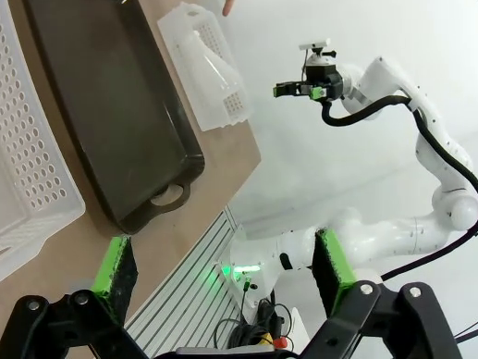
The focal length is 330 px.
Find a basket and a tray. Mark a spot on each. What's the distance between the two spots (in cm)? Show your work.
Basket: at (197, 46), depth ≈ 67.9 cm
Tray: at (133, 137), depth ≈ 49.8 cm
Gap across the image ≈ 21.0 cm
Depth gap = 67.9 − 49.8 = 18.1 cm
Distance = √(gap across the image² + depth gap²) = √(21.0² + 18.1²) = 27.7 cm
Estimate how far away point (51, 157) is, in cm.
27.5
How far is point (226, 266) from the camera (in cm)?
92.3
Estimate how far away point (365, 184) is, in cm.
173.7
